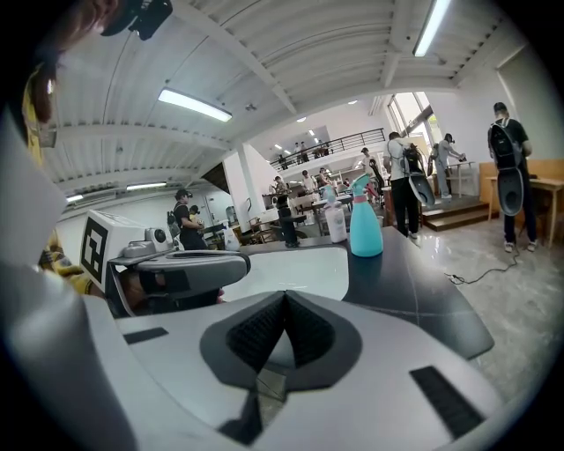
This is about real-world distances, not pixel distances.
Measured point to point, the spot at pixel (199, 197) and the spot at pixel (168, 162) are 228 cm apart.
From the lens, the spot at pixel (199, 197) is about 499 cm away.
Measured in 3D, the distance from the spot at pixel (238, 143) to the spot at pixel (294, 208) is 226 cm.
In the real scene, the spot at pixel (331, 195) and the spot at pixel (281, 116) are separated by 305 cm, point to point.
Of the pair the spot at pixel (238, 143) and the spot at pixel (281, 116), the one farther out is the spot at pixel (238, 143).
